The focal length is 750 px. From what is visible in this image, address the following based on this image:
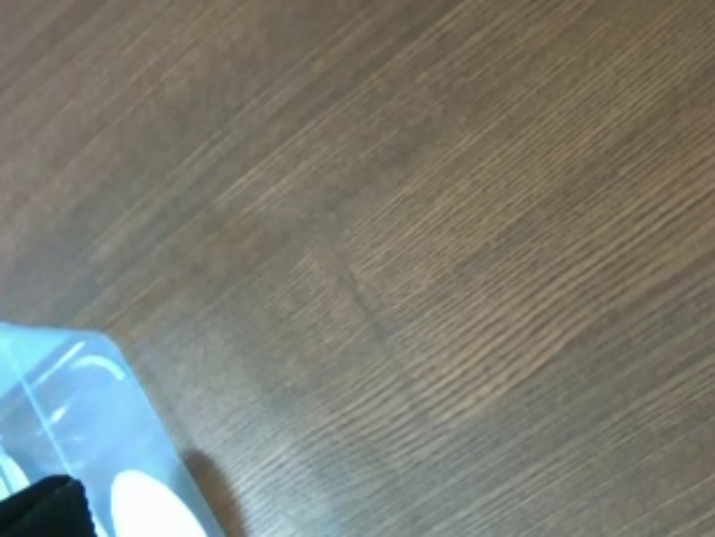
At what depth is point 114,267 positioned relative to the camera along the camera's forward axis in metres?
0.37

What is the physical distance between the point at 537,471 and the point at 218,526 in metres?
0.14

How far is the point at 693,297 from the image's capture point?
0.26 metres

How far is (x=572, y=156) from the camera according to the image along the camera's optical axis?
0.921 ft

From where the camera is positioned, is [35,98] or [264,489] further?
[35,98]

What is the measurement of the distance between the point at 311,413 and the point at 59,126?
0.20 metres

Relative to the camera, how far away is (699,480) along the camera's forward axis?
0.821 feet

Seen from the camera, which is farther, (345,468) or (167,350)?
(167,350)

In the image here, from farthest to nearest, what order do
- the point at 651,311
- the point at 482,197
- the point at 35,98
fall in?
the point at 35,98, the point at 482,197, the point at 651,311

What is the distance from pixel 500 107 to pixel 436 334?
0.09 m

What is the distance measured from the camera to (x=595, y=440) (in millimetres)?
267

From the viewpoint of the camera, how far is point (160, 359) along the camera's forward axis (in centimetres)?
35.6

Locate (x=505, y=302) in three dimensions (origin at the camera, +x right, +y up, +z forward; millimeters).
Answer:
(58, -13, 287)

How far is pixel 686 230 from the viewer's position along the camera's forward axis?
0.26 m

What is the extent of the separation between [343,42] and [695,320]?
0.19m

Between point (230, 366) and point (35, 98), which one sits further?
point (35, 98)

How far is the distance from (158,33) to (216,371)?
167mm

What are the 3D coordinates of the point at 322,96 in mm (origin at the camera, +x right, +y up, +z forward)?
(-14, 76, 332)

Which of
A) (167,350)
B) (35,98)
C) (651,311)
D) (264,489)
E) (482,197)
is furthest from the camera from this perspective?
(35,98)

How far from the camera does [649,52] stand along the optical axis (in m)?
0.27

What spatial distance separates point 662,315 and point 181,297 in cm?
21.1

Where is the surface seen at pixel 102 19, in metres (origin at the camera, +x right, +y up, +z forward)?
(-0.126, 0.126, 0.393)

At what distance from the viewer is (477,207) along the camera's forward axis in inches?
11.64
